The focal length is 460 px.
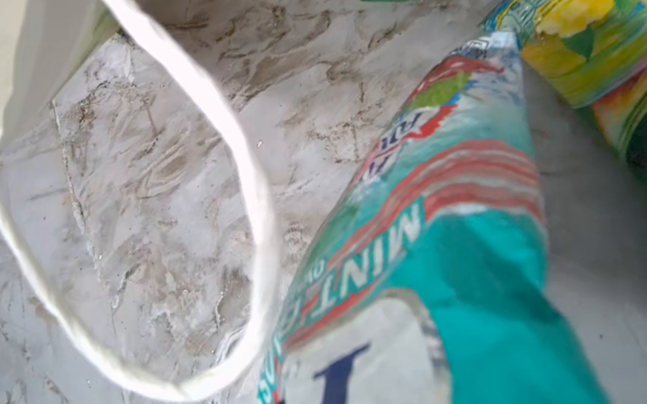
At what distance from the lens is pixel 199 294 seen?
0.287 meters

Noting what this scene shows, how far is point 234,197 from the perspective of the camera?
28.4 cm

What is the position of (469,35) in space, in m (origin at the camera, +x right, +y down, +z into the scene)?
(0.072, -0.078, 0.227)

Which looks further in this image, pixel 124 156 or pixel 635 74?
pixel 124 156

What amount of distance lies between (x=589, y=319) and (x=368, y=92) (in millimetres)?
140

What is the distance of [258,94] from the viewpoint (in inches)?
11.16

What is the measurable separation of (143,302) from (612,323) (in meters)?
0.262

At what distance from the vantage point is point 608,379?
7.45 inches

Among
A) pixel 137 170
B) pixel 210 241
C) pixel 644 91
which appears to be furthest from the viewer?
pixel 137 170

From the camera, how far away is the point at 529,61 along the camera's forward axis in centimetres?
19.7

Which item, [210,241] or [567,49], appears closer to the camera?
[567,49]

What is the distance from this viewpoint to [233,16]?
0.989 feet

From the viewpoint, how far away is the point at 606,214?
0.636ft

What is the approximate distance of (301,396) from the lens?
0.250 feet

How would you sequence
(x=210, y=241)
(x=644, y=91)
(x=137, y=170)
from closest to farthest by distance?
(x=644, y=91), (x=210, y=241), (x=137, y=170)

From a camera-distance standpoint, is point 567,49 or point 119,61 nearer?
point 567,49

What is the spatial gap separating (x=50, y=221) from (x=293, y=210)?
233mm

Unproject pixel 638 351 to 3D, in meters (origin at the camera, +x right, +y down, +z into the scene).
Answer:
(0.119, 0.052, 0.186)

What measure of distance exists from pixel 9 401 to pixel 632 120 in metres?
0.446

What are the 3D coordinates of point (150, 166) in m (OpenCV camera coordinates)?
(-0.125, -0.025, 0.322)

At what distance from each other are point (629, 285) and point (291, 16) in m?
0.217

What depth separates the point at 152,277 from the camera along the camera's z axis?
0.308 m

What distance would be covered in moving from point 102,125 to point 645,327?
1.168 feet
